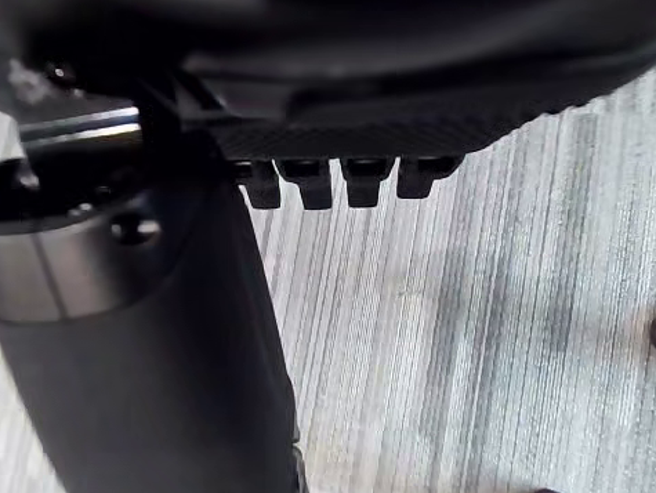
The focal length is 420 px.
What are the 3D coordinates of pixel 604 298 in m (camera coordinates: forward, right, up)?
(0.502, 0.330, -0.063)

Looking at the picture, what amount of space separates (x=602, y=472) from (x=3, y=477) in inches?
39.40

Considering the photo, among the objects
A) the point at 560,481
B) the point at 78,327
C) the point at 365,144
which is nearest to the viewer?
the point at 78,327

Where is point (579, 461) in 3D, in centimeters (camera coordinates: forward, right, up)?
(48.0, 29.2, -25.1)

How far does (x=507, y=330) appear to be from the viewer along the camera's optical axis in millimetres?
527

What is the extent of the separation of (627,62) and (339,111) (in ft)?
0.122

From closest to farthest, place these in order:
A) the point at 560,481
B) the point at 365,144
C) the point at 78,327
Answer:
the point at 78,327 → the point at 365,144 → the point at 560,481

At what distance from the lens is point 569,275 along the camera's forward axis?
0.517 meters

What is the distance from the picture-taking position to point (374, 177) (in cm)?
11.3

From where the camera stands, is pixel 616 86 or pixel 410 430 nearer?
pixel 616 86

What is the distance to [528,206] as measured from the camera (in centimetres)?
54.4

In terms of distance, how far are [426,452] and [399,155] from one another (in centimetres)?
54.6

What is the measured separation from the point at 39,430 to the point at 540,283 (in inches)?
22.01

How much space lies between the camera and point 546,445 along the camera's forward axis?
49.3 cm

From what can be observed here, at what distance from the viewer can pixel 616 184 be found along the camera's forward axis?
0.518 meters

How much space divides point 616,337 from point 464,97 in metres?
0.556

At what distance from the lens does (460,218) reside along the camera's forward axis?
567 mm

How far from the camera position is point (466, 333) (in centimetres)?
54.0

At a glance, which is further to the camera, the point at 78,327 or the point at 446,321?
the point at 446,321

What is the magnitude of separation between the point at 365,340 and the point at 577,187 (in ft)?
1.097

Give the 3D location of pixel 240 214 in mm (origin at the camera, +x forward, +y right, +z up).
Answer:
(68, -14, 5)

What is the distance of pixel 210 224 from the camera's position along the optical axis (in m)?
0.057

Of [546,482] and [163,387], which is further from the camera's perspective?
[546,482]
